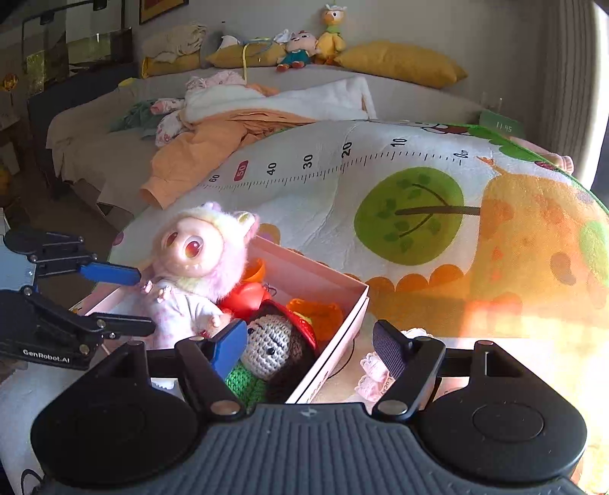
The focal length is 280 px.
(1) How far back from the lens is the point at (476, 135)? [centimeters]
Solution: Approximately 47.0cm.
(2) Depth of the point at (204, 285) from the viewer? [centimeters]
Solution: Approximately 20.9cm.
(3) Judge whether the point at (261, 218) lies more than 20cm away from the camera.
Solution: Yes.
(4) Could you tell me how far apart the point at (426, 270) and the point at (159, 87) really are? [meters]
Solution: Approximately 1.768m.
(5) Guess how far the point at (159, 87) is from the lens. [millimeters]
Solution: Approximately 1297mm.
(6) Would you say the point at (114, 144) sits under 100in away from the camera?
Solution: Yes.
